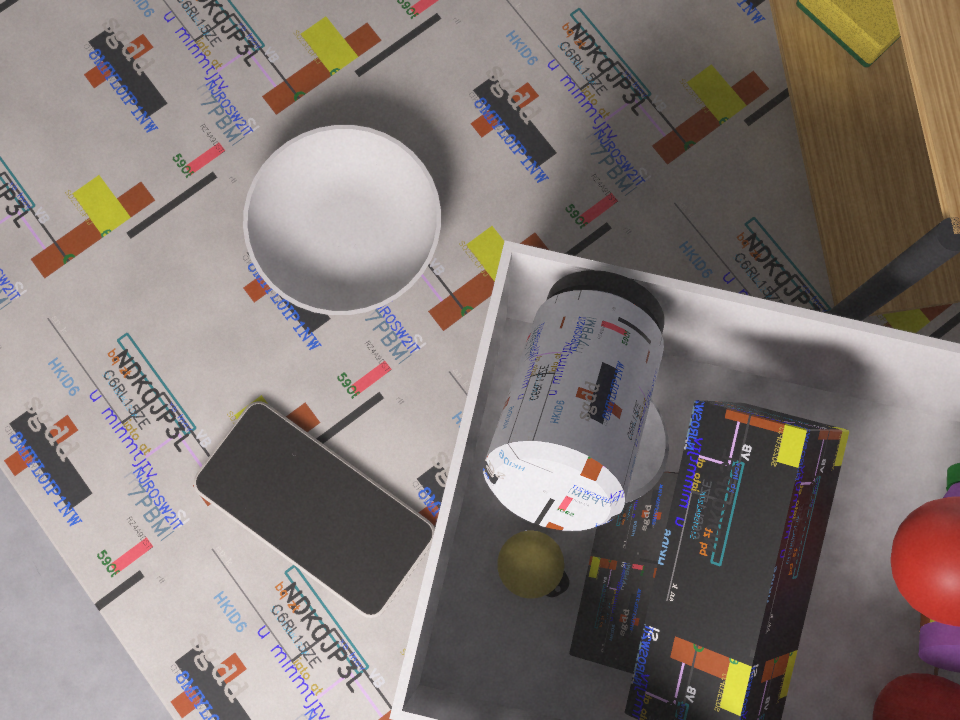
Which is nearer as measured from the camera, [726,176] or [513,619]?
[513,619]

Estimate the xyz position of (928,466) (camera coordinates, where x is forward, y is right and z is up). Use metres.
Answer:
(0.810, 0.299, -0.071)

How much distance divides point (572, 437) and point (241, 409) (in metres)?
0.31

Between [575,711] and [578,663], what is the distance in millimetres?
30

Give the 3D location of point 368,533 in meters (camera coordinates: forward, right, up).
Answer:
(0.798, -0.073, -0.114)

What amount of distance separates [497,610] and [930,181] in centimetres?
41.8

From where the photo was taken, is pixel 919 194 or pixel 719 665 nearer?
pixel 719 665

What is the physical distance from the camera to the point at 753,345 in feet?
2.44

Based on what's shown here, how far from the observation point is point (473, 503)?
0.81 meters

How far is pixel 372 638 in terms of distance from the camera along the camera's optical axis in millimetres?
794

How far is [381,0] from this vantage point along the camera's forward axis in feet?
2.87

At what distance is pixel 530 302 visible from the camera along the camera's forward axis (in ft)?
2.53

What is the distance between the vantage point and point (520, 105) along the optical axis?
86.0cm

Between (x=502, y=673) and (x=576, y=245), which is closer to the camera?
(x=502, y=673)

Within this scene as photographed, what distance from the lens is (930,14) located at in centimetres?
64.7

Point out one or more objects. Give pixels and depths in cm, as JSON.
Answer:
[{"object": "jar", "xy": [578, 403], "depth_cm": 59.9}, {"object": "bowl", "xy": [342, 220], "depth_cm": 84.1}]

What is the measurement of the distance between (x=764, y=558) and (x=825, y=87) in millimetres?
376

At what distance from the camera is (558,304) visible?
2.130 ft
